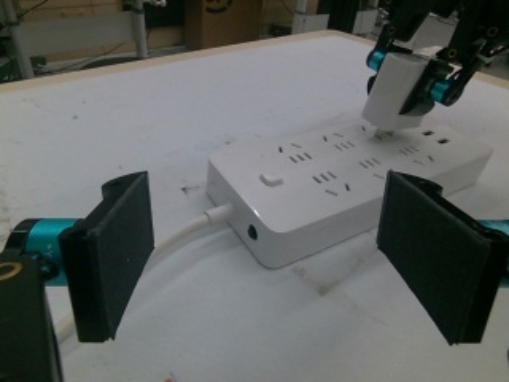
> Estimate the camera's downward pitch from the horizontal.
38 deg
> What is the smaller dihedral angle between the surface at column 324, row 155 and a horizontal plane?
0 deg
